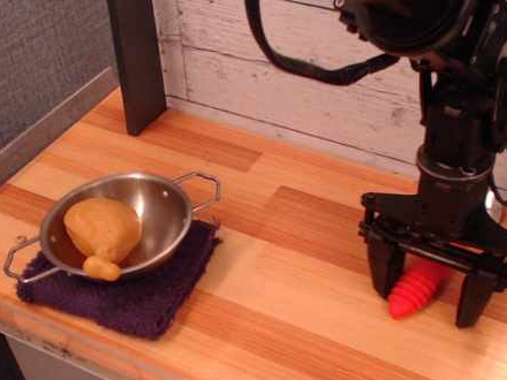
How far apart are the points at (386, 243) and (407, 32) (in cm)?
17.4
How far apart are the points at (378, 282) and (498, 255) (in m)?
0.080
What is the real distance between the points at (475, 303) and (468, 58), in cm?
16.0
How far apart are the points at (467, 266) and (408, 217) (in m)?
0.045
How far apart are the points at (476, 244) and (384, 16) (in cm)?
17.2
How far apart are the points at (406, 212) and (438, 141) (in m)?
0.061
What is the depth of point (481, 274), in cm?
40.0
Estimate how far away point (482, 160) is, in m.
0.375
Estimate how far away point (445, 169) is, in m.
0.371
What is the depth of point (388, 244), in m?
0.424
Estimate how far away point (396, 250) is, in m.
0.441
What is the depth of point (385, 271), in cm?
44.0
